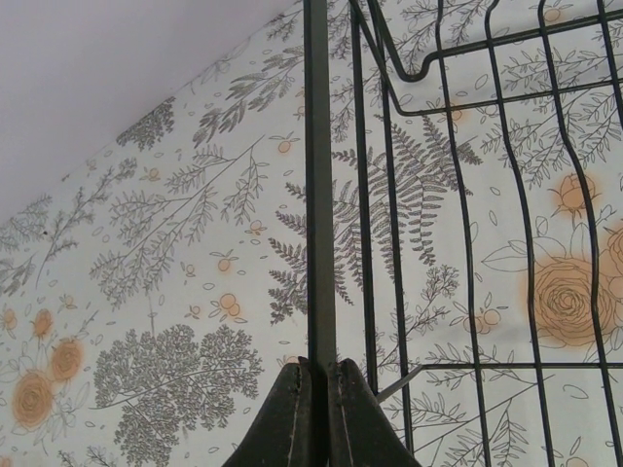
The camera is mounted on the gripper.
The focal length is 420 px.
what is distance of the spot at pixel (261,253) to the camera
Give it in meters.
Roughly 0.273 m

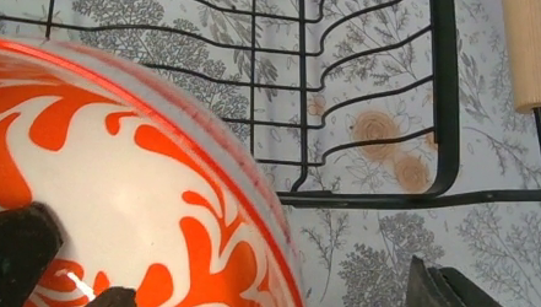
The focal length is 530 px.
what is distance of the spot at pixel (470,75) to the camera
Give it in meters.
Roughly 0.445 m

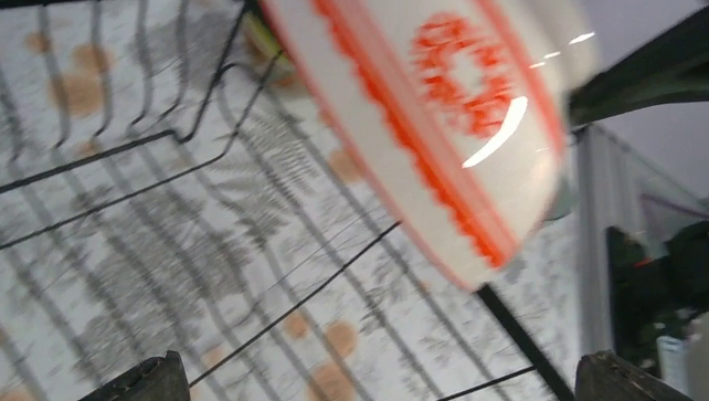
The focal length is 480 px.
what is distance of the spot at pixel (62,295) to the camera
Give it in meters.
Roughly 0.312 m

